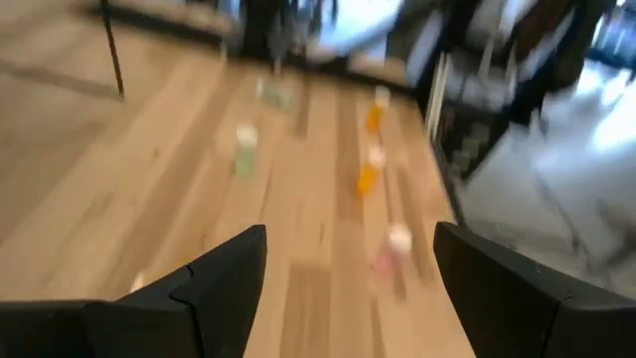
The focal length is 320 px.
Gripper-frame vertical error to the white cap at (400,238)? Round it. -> Around 12 cm down, I think.
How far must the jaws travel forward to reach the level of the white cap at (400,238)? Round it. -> About 20 cm along the axis.
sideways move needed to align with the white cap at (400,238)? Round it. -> For the white cap at (400,238): 7 cm right.
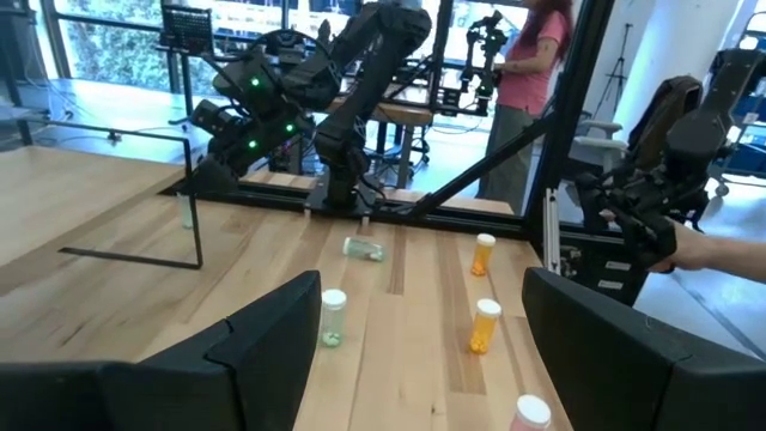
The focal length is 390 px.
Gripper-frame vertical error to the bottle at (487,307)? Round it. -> Around 18 cm down, I think.
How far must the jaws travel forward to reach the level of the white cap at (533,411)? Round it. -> About 14 cm along the axis.
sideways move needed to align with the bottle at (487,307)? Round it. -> For the bottle at (487,307): 10 cm right.
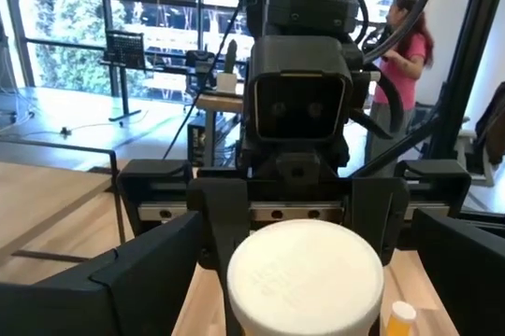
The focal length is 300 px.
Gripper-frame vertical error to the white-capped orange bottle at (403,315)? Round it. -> Around 21 cm down, I think.
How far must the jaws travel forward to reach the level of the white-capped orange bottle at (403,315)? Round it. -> About 17 cm along the axis.
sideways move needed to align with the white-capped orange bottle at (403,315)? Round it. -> For the white-capped orange bottle at (403,315): 13 cm right.
